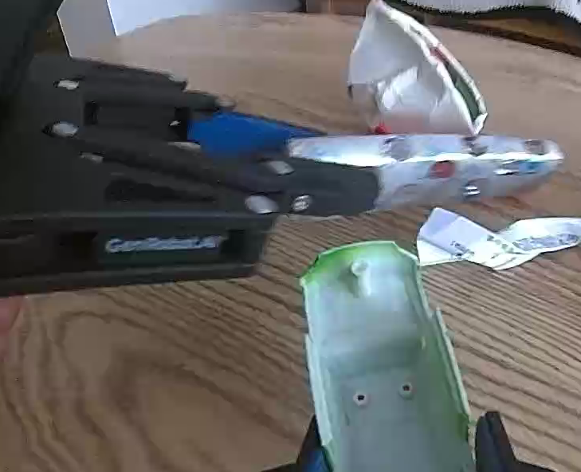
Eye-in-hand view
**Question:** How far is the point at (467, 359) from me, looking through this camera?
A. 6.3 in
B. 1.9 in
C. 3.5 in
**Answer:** A.

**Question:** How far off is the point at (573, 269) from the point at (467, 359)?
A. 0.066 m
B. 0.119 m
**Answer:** A.

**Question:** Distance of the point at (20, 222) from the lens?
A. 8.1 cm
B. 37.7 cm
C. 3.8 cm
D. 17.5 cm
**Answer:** A.

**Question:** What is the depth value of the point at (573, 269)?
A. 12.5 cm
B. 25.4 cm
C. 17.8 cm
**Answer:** C.

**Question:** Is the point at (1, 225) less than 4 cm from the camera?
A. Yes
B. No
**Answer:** B.

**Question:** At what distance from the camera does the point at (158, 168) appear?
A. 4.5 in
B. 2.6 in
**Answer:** A.

